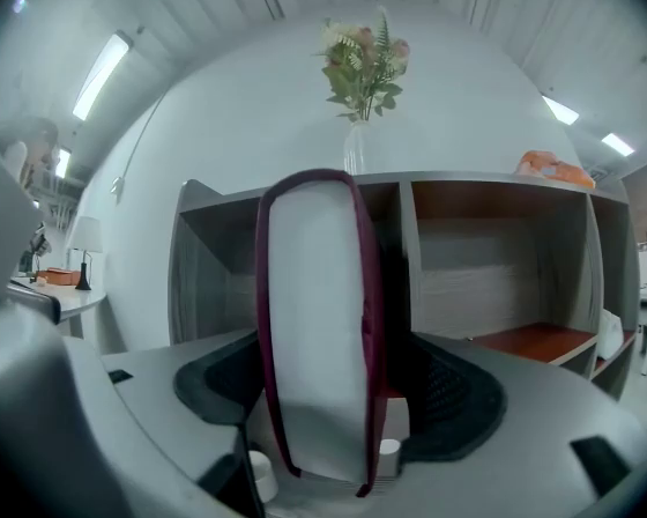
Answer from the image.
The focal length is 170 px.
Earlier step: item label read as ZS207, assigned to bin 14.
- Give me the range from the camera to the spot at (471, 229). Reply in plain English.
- From the viewpoint of this photo, the spot at (471, 229) is 23.4 cm away.
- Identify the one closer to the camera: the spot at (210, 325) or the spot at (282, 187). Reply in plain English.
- Between the spot at (210, 325) and the spot at (282, 187), the one closer to the camera is the spot at (282, 187).
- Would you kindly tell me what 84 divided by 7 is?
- 84 divided by 7 is 12.
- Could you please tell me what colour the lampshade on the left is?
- White
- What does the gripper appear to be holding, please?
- A white object with maroon edges
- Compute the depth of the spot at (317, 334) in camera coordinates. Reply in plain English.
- In this image, the depth of the spot at (317, 334) is roughly 6.1 cm.
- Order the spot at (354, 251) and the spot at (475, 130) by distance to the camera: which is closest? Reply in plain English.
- Of the spot at (354, 251) and the spot at (475, 130), the one in front from the camera's view is the spot at (354, 251).
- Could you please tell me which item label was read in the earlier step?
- ZS207
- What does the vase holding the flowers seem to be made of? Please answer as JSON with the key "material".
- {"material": "glass or clear plastic"}
